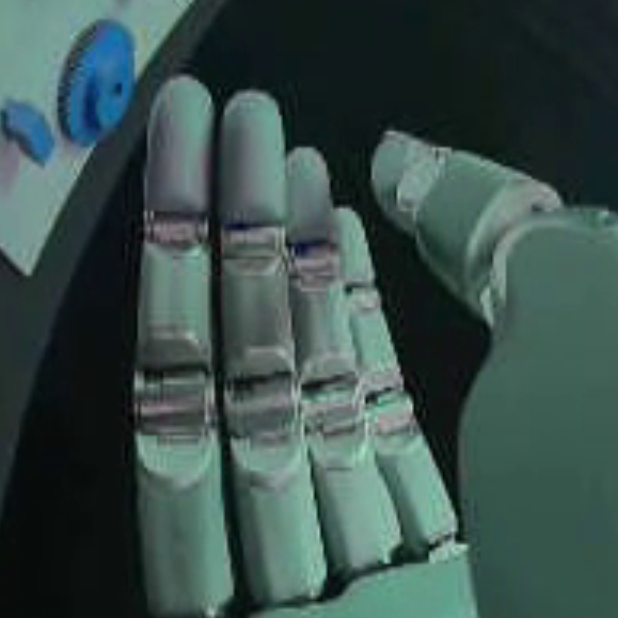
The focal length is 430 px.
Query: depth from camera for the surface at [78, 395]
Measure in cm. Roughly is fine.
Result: 44 cm
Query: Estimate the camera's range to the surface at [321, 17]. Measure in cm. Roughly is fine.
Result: 79 cm
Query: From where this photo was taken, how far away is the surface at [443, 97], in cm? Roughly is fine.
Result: 79 cm
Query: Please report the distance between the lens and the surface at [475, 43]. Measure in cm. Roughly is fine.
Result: 82 cm
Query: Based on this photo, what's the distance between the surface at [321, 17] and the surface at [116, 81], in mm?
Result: 654 mm
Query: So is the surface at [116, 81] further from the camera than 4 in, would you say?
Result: yes
